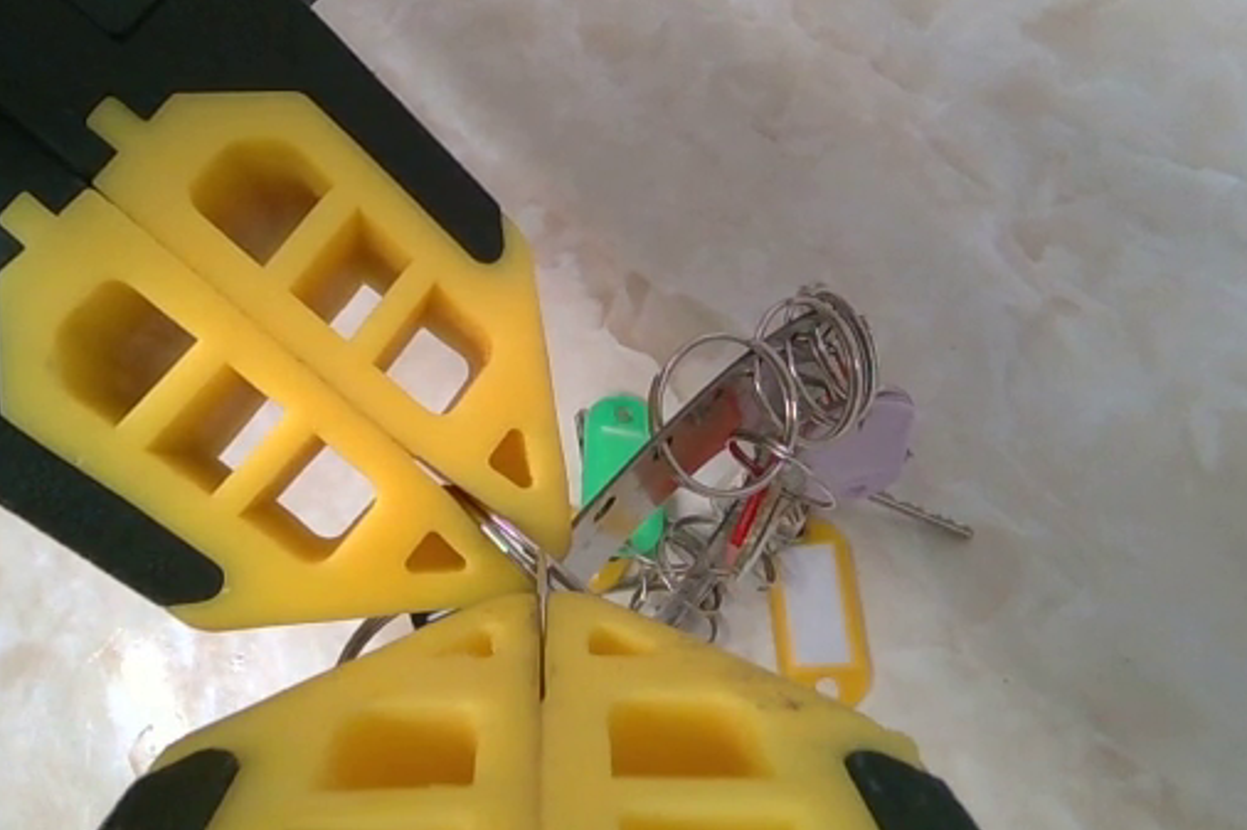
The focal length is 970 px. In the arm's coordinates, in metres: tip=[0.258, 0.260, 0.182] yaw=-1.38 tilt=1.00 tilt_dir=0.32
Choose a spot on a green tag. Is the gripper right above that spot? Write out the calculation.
Green tag: pixel (614, 427)
Spot straight below the gripper: (681, 765)
Offset right in the image ≈ -0.011 m
Offset up in the image ≈ 0.082 m
Image right, in the arm's axes = (cos(yaw), sin(yaw)) = (cos(-1.38), sin(-1.38)) = (0.190, -0.982)
Image up, in the arm's axes = (-sin(yaw), cos(yaw)) = (0.982, 0.190)
Move = offset right × image right + offset up × image up = -0.011 × (0.190, -0.982) + 0.082 × (0.982, 0.190) = (0.078, 0.026) m
Goal = tip + move = (0.258, 0.260) + (0.078, 0.026) = (0.336, 0.286) m
Length of the move = √(0.078² + 0.026²) = 0.082 m
Lined up (within 0.02 m)? 0.082 ≥ 0.02, so no
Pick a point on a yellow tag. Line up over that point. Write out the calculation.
Yellow tag: pixel (816, 602)
Spot straight below the gripper: (681, 765)
Offset right in the image ≈ 0.038 m
Offset up in the image ≈ 0.038 m
Image right, in the arm's axes = (cos(yaw), sin(yaw)) = (cos(-1.38), sin(-1.38)) = (0.190, -0.982)
Image up, in the arm's axes = (-sin(yaw), cos(yaw)) = (0.982, 0.190)
Move = offset right × image right + offset up × image up = 0.038 × (0.190, -0.982) + 0.038 × (0.982, 0.190) = (0.045, -0.030) m
Goal = tip + move = (0.258, 0.260) + (0.045, -0.030) = (0.303, 0.230) m
Length of the move = √(0.045² + (-0.030)²) = 0.054 m
Lined up before the move (within 0.02 m)? 0.054 ≥ 0.02, so no
